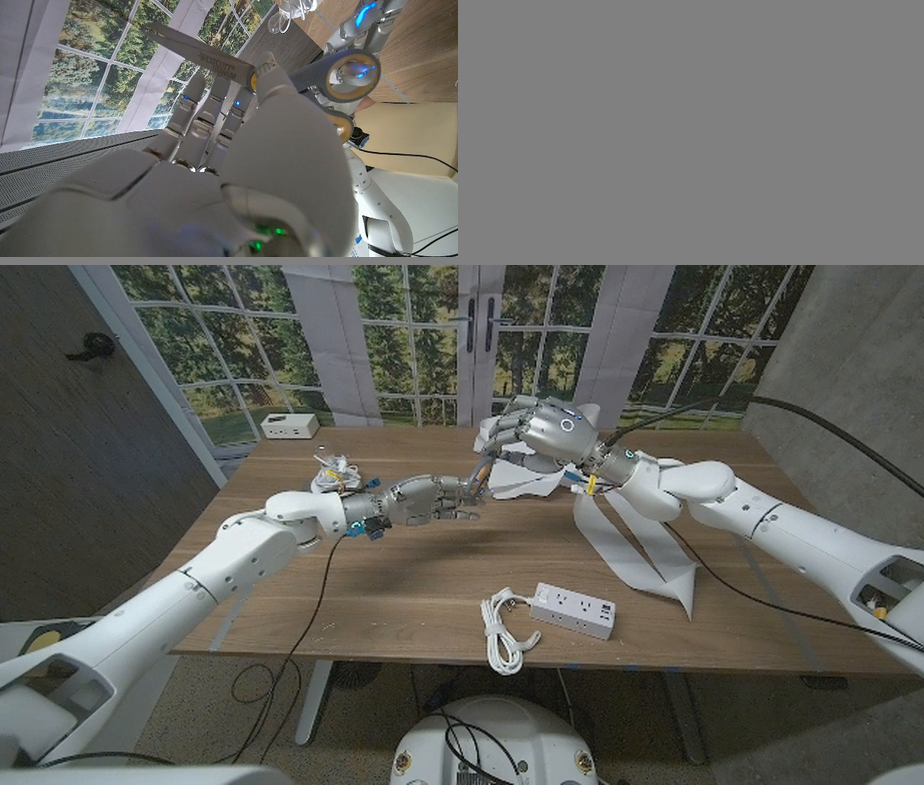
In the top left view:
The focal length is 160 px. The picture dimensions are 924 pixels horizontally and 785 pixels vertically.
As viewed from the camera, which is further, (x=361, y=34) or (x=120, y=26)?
(x=120, y=26)

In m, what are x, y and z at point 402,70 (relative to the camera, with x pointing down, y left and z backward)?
(-0.147, -0.425, -0.397)

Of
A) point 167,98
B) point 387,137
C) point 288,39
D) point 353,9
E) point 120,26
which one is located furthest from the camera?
point 288,39

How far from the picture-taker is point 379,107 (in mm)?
1522

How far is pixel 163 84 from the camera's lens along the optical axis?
68.4cm

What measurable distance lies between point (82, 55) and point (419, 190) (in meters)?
2.270

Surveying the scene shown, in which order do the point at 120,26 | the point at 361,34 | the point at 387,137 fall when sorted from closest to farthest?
the point at 361,34 → the point at 120,26 → the point at 387,137

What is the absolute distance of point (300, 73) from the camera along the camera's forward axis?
185 mm

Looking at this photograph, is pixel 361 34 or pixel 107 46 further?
pixel 107 46

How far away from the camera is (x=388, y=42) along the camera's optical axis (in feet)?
1.203

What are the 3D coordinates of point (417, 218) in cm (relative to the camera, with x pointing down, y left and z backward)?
(60.2, -142.4, -122.5)

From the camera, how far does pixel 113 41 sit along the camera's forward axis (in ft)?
1.399

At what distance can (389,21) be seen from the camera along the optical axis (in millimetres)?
163

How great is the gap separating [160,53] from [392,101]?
819mm

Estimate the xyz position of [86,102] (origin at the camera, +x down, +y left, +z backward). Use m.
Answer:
(-0.088, 0.435, -0.475)

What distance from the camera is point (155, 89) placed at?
2.196ft

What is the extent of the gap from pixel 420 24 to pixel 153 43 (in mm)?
641

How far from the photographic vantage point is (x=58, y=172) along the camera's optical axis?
40.78 inches

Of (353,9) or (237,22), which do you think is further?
(237,22)

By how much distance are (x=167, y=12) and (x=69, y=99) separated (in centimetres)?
36.1

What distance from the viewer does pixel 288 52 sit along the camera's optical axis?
187.9 cm

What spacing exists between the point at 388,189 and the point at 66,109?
2.154m
